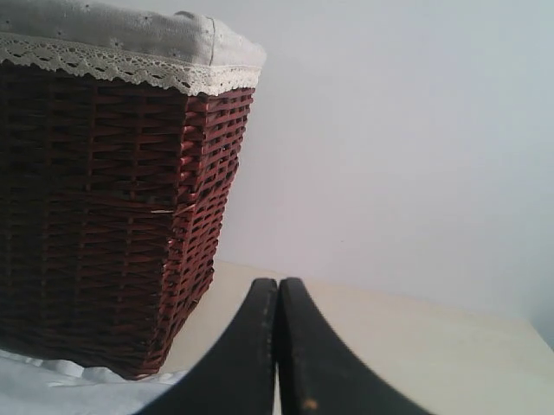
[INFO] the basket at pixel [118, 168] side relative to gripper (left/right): Left
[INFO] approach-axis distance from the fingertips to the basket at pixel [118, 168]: 262 millimetres
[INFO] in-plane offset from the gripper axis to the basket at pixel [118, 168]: 135 millimetres left, then 42 millimetres down
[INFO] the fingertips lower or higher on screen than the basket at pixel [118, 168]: Lower
